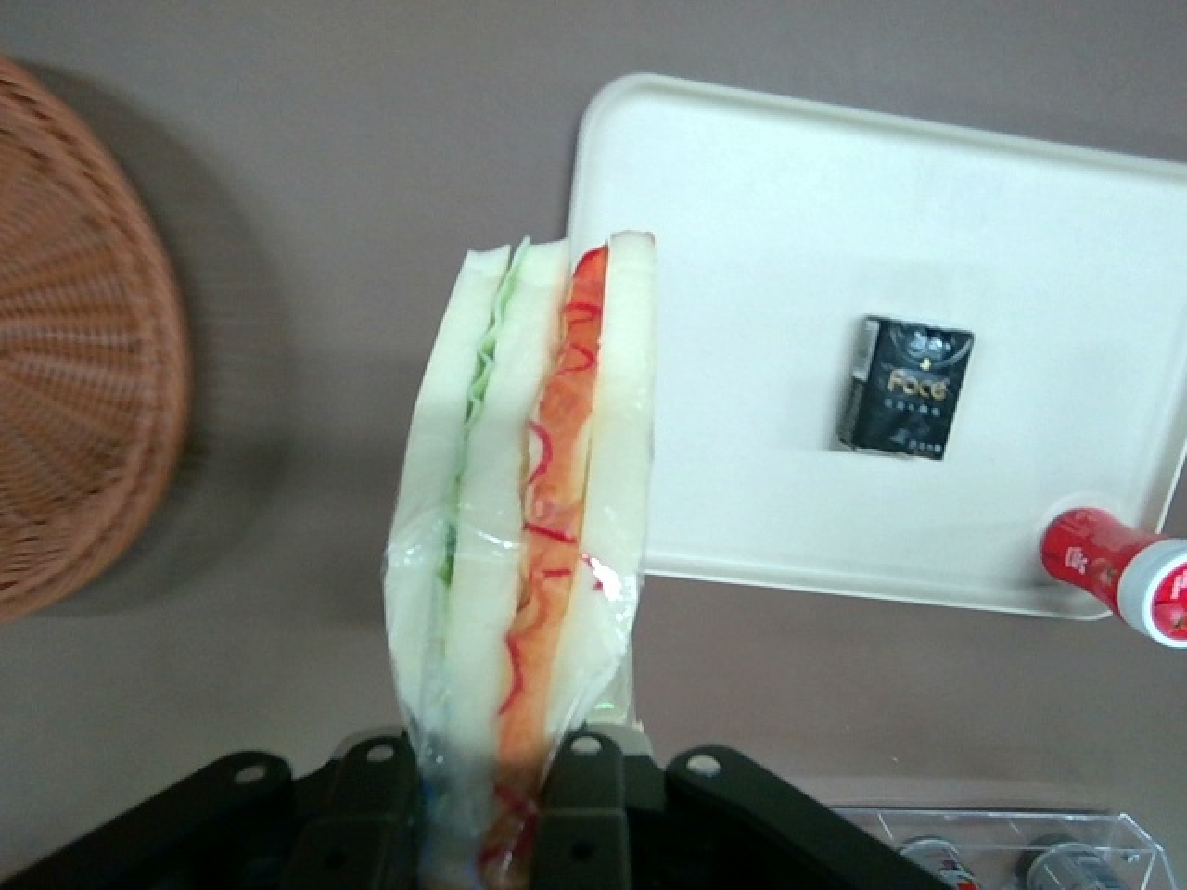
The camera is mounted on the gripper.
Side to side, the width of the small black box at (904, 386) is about 56 mm.
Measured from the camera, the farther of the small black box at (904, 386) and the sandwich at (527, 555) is the small black box.
